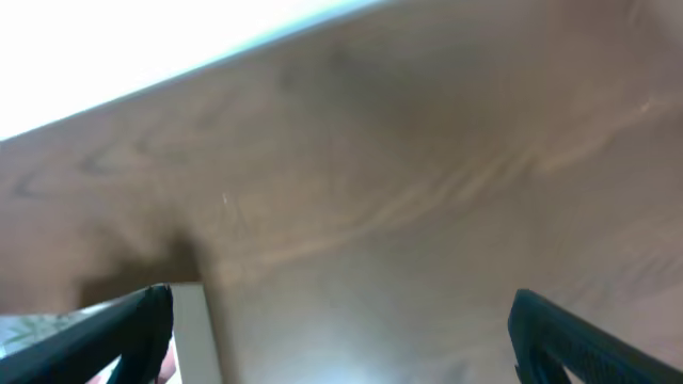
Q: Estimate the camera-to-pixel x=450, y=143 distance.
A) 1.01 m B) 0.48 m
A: B)
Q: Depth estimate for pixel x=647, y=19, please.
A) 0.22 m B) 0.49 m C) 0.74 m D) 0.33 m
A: B)
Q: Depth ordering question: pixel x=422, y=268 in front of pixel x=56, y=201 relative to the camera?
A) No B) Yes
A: B)
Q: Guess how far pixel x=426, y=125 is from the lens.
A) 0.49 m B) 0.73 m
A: A)
